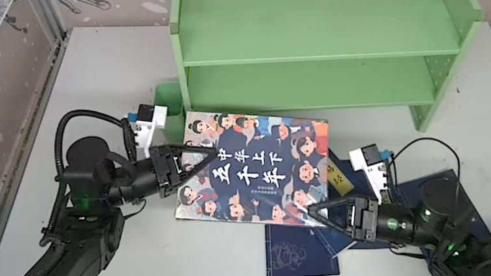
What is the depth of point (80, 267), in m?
0.566
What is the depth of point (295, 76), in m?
0.968
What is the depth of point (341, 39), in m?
1.179
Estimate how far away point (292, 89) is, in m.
0.929
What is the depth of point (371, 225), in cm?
67.7
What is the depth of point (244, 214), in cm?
72.2
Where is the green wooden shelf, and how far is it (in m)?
(326, 45), 0.817 m
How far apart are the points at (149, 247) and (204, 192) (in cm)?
23.8
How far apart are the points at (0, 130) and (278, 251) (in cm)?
64.0
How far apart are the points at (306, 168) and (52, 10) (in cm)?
81.8
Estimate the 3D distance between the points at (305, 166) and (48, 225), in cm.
38.7
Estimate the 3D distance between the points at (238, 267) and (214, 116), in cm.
29.3
